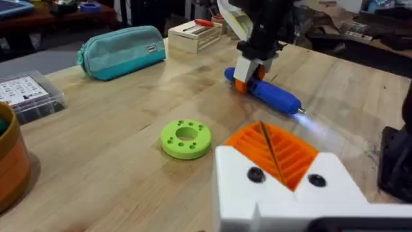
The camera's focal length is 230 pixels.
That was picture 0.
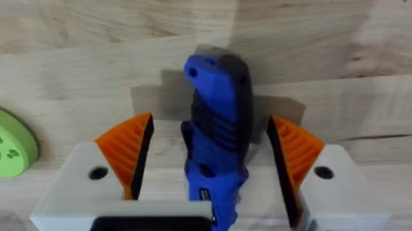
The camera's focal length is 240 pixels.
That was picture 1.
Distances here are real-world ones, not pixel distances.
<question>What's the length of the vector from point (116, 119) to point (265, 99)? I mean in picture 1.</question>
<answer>13.9 cm.</answer>
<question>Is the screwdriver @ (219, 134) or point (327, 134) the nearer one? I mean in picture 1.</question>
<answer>The screwdriver @ (219, 134).</answer>
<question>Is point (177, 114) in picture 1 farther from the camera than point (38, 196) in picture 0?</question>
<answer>No.</answer>
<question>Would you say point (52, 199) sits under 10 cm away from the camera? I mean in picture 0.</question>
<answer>No.</answer>
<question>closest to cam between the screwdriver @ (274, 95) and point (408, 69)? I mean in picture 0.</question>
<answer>The screwdriver @ (274, 95).</answer>
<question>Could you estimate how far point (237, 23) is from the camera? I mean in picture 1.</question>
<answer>16.5 cm.</answer>
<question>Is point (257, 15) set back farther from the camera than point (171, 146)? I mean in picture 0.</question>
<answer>Yes.</answer>
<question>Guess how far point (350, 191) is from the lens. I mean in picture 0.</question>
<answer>10.6 cm.</answer>
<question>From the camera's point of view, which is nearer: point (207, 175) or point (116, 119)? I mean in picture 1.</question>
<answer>Point (207, 175).</answer>
